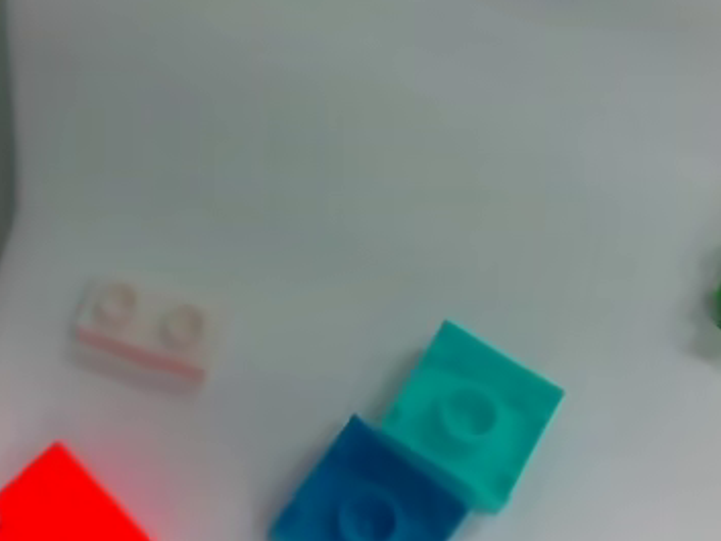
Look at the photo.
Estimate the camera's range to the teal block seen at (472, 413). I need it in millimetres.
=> Approx. 285 mm
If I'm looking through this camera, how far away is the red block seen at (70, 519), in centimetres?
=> Approx. 25.4 cm
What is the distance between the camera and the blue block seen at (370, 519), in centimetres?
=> Approx. 27.1 cm
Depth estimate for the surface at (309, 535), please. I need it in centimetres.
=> Approx. 26.7 cm
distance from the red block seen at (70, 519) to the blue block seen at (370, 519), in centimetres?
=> Approx. 6.4 cm
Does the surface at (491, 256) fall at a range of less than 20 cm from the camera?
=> No
